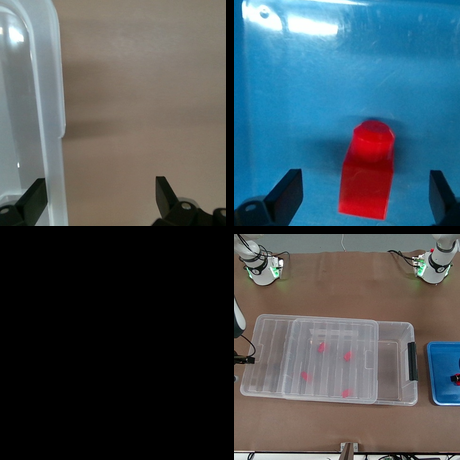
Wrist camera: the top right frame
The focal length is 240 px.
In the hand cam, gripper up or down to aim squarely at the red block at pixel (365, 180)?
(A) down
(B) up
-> (B) up
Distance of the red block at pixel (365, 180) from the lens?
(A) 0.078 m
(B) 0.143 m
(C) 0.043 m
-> (B) 0.143 m
